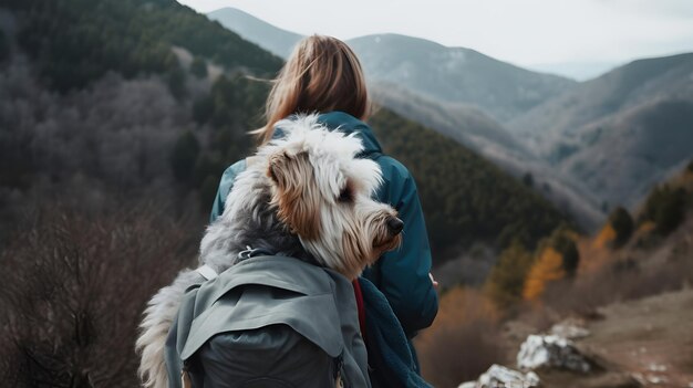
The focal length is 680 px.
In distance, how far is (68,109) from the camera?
54.1 metres

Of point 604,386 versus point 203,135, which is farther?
point 203,135

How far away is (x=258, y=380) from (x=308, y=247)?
1.78ft

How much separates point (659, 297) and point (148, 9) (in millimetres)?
54428

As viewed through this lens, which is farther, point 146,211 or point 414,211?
point 146,211

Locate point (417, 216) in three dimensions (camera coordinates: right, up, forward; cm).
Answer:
(28, -9, 262)

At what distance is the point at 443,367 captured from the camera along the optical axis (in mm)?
23750

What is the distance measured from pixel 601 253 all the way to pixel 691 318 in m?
44.5

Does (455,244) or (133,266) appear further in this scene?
(455,244)

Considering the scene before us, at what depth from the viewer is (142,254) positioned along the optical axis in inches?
968

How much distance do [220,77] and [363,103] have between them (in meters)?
69.7

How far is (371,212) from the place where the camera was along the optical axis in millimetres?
2461

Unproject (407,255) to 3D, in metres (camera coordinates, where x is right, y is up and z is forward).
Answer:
(0.23, -0.23, 2.52)

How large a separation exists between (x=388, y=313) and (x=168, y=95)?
66.9m

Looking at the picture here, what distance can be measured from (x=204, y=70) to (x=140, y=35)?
7597 millimetres

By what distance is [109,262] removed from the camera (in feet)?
71.5

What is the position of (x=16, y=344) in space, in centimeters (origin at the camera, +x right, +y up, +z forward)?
(-668, -304, 1365)

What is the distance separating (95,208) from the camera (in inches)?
1410

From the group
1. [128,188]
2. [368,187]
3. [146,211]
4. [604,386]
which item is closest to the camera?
[368,187]

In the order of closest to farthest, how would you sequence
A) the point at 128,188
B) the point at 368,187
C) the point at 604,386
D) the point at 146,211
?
the point at 368,187
the point at 604,386
the point at 146,211
the point at 128,188

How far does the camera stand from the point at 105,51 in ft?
203

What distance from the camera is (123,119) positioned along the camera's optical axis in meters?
56.3

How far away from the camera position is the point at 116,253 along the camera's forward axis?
2320 cm
